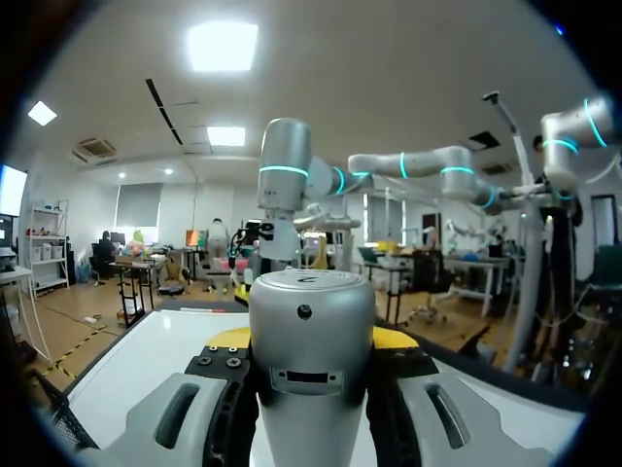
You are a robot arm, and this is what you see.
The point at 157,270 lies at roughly 2718 millimeters from the camera.
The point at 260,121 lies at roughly 2484 millimeters from the camera.
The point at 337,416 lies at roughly 63 millimeters from the camera.
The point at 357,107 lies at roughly 2166 millimeters from the camera.
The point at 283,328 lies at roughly 66 millimeters from the camera.
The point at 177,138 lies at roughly 2508 millimeters from the camera.
